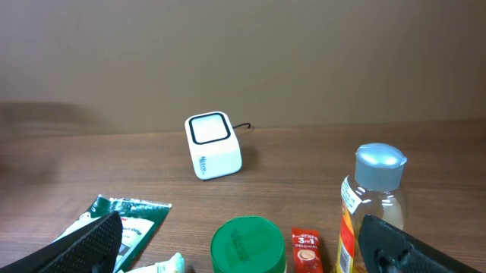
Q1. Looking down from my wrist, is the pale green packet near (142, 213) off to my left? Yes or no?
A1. yes

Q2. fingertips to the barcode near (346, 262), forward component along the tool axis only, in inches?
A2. 3.3 in

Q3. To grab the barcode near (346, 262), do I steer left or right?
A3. right

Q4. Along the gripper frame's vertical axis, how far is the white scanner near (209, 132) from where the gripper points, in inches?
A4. down by 4.6 in

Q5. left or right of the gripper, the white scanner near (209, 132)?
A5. left

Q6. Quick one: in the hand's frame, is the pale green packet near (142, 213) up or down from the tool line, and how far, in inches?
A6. down by 7.8 in

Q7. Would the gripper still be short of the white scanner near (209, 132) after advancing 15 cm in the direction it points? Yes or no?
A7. yes

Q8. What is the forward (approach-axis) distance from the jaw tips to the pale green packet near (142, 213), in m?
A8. 0.226 m

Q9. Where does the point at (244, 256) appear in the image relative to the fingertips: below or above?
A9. below

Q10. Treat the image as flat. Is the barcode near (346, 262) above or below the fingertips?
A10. below

